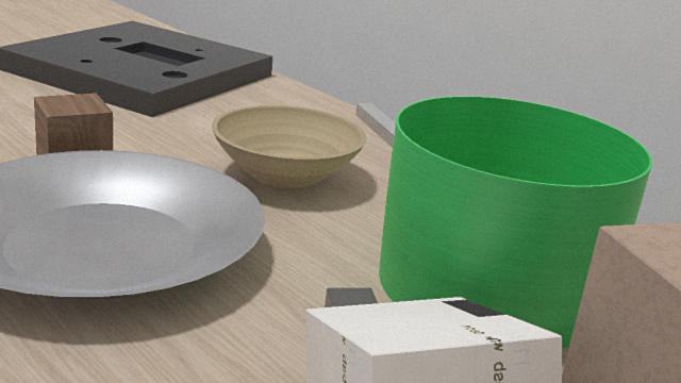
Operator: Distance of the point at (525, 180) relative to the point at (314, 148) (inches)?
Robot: 6.5 inches.
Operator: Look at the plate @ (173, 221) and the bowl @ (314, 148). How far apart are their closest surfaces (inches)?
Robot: 0.7 inches.
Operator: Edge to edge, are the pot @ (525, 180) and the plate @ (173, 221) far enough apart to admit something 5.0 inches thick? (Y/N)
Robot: N.
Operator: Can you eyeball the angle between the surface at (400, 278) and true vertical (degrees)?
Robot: 2°.
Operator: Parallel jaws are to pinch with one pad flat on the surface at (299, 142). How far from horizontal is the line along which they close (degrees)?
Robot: 45°.
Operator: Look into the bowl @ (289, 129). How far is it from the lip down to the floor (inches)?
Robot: 1.1 inches.
